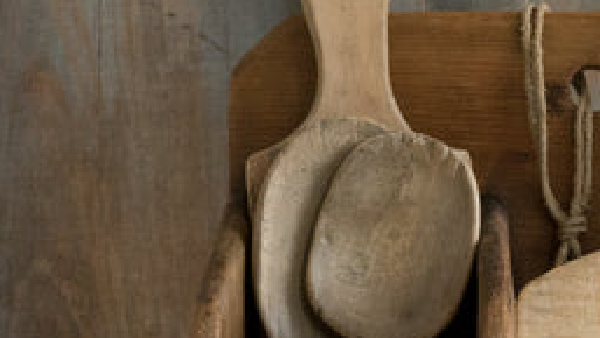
[request] What is the true length of the hanging string, not its size in pixels? I need it in cm. Return JSON.
[reply] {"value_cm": 11.5}
[request] The hanging string less wide than 5 cm? Return JSON.
[reply] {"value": true}
